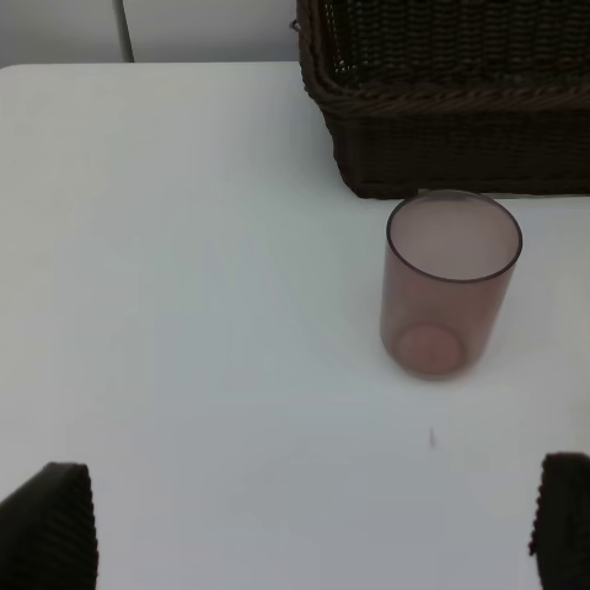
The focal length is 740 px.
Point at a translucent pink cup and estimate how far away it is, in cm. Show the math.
Location: (454, 240)
Edge pixels: (444, 376), (457, 191)
Size in pixels = √((457 - 444)² + (376 - 191)²) = 185 px
True size ≈ 10.5 cm
Distance = focal length × true size / size in pixels = 740 × 10.5 / 185 = 42.0 cm
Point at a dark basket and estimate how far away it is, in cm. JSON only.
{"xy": [536, 97], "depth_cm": 45.2}
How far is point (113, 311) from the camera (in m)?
0.471
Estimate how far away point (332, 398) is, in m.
0.430
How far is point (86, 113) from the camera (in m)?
0.600
